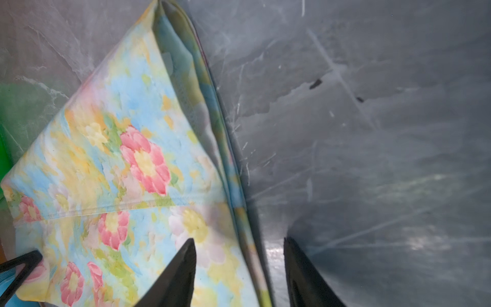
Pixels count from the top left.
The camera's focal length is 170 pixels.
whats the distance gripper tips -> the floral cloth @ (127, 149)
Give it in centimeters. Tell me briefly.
Distance from the claw tips to the floral cloth @ (127, 149) is estimated at 10.8 cm.
